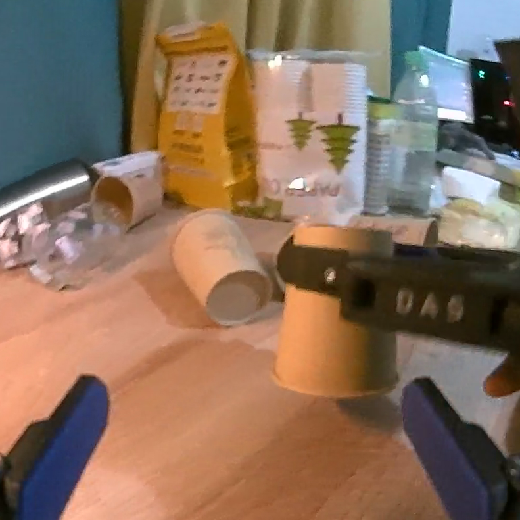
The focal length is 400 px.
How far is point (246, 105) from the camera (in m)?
0.50
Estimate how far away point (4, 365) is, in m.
0.25
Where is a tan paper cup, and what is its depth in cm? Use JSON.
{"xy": [219, 266], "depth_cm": 29.1}
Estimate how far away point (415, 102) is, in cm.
43.9
